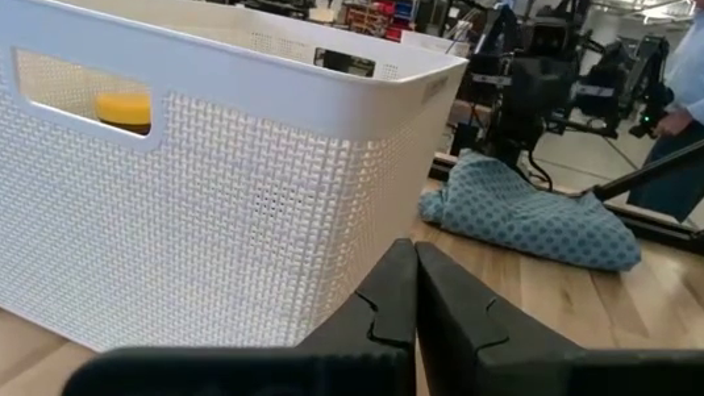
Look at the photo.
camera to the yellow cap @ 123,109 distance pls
34.3 centimeters
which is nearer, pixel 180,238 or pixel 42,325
Pixel 180,238
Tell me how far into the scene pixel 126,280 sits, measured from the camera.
25.6 centimeters
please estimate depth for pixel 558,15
51.3 centimeters
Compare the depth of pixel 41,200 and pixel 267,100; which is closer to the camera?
Pixel 267,100
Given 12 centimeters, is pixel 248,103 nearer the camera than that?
No
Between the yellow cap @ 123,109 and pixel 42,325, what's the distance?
16.4 centimeters
